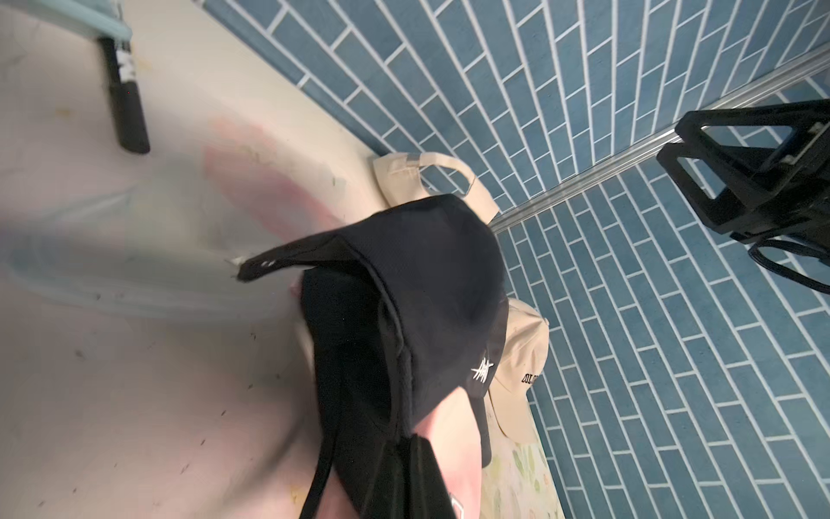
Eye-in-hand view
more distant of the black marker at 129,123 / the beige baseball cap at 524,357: the beige baseball cap
